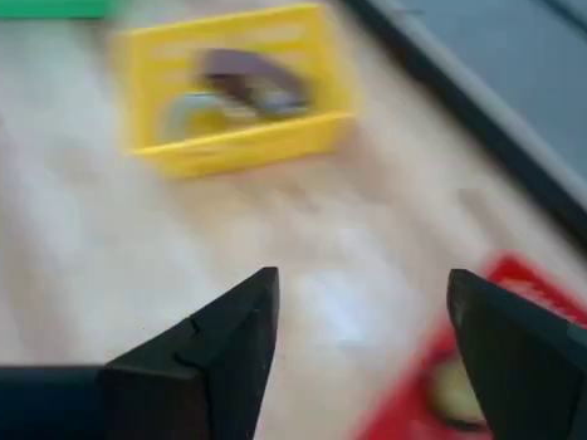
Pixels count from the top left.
Question: If I want the jaws centered on the yellow basket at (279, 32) vertically in the wrist view, how far up or down do I go? Answer in metres.
Answer: 0.079 m up

Question: How should I move, left or right, to get my gripper in line with the yellow basket?
Answer: left

Question: In the direction the fingers point, how far is the yellow basket ahead of the jaws? Answer in metres.
Answer: 0.261 m

